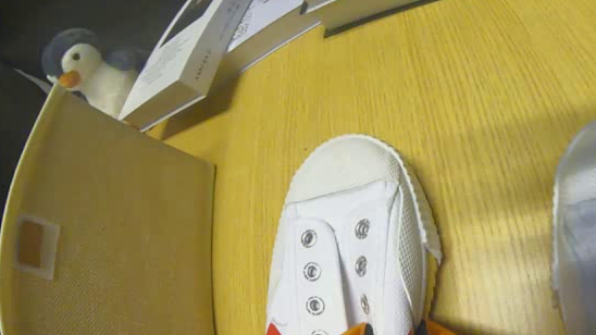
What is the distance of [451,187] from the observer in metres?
0.174

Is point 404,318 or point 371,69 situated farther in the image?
point 371,69

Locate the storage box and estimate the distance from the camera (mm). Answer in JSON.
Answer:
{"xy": [109, 278], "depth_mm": 210}

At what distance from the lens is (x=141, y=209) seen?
25.7 cm

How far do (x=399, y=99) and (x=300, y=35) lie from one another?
18.3cm

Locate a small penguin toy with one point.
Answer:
(81, 66)

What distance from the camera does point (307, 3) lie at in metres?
0.293

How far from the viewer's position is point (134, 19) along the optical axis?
0.752m

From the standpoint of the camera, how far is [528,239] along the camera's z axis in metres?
0.135

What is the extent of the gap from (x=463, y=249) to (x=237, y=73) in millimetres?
343

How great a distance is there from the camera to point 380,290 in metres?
0.128

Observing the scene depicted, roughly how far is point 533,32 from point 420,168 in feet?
0.424

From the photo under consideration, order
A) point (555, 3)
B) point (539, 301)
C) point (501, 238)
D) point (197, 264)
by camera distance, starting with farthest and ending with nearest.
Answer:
1. point (197, 264)
2. point (555, 3)
3. point (501, 238)
4. point (539, 301)

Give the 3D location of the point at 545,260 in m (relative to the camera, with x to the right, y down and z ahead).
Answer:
(0.107, 0.048, 0.125)

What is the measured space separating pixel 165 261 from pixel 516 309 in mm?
237

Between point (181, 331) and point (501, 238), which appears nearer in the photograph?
point (501, 238)

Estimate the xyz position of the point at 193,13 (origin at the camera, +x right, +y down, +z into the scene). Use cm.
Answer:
(-16.5, -24.8, 45.6)

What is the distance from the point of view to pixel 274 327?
0.525 feet

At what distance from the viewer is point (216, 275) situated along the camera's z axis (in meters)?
0.285
